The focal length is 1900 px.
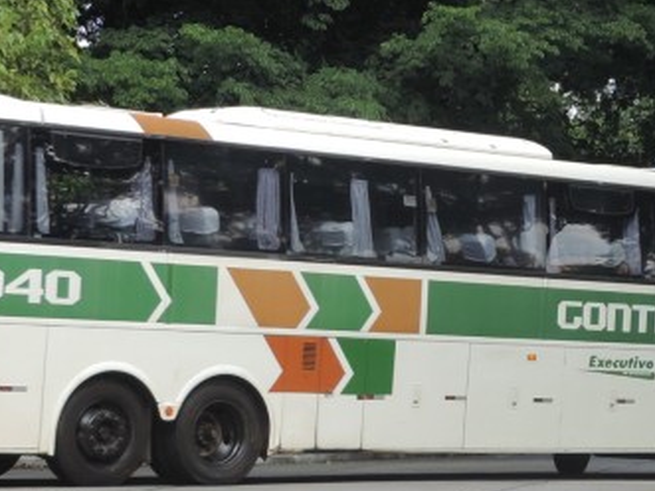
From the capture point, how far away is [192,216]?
1796cm

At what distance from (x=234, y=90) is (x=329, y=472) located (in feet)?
19.2

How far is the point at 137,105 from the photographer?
2635cm

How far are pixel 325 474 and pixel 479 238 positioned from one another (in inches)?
170

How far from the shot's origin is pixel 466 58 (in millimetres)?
27438

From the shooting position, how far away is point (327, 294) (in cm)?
1894

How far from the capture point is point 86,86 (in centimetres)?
2678

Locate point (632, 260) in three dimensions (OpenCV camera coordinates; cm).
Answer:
(347, 17, 2166)

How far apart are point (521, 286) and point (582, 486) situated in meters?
2.29

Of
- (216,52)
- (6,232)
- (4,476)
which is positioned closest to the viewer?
(6,232)

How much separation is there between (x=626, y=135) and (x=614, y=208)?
13.0 metres

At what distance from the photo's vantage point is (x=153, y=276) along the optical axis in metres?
17.7

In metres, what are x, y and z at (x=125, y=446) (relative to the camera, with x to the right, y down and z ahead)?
(-1.86, 1.85, 17.42)

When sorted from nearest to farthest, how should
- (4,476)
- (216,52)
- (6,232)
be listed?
(6,232), (4,476), (216,52)

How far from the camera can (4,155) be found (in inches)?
656

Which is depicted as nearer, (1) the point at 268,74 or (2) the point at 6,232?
(2) the point at 6,232

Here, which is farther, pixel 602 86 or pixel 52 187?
pixel 602 86

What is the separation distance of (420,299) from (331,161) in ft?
5.89

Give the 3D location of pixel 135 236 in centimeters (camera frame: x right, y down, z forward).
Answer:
(-177, -8, 1749)

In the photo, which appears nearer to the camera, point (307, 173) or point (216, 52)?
point (307, 173)

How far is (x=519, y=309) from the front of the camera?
67.6 feet

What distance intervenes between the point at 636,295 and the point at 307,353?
4689mm

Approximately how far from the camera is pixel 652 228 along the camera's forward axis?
2185 cm
